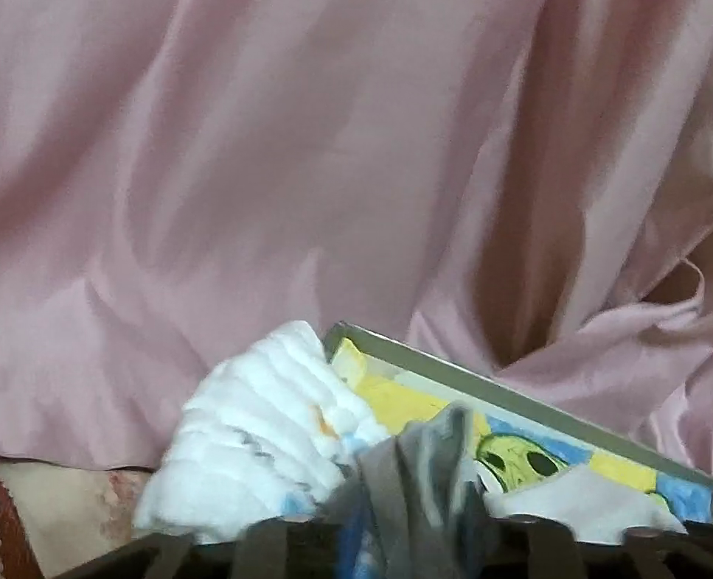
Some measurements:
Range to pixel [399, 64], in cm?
31.4 cm from the camera.
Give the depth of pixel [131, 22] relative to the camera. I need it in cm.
Around 24.8 cm.
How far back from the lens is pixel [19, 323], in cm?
That's 22.4 cm.
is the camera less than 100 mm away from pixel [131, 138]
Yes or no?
no
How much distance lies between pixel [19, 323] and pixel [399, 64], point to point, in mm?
Estimated: 249 mm.
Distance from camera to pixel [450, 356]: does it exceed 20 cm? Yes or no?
yes
